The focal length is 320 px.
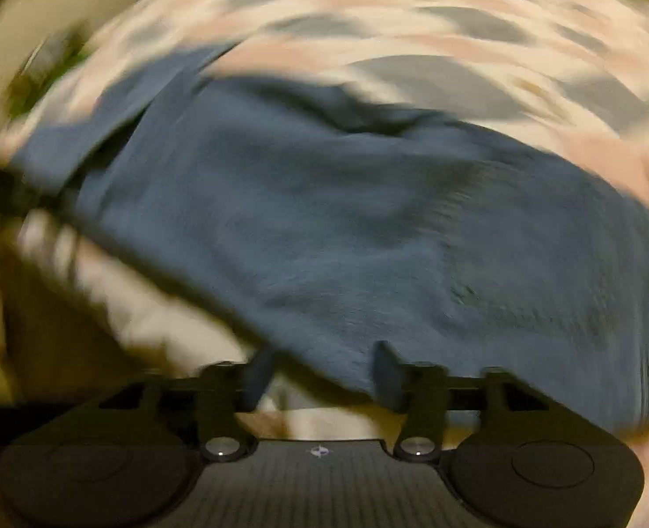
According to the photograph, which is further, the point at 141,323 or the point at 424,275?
the point at 141,323

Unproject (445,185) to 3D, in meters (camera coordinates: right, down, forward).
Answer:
(0.083, -0.054, 0.211)

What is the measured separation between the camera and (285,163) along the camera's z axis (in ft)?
0.804

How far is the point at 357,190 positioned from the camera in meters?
0.225

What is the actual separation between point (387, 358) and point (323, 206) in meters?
0.141

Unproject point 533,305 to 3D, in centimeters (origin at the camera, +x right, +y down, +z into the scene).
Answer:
(12.8, 2.4, 17.1)

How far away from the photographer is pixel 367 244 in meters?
0.212

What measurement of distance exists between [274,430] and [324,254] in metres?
0.118

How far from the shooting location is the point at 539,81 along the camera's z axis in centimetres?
30.8

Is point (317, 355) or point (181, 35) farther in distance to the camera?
point (181, 35)

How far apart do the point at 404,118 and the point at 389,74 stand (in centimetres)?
11.5

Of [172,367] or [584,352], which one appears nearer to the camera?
[584,352]

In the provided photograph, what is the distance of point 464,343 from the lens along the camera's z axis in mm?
175

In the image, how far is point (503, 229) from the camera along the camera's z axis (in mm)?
193

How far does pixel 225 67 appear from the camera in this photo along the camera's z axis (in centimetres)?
38.2

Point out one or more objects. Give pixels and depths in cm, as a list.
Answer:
- jeans (346, 223): 21.9 cm

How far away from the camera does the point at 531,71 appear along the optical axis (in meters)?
0.322

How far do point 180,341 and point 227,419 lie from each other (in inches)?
6.68
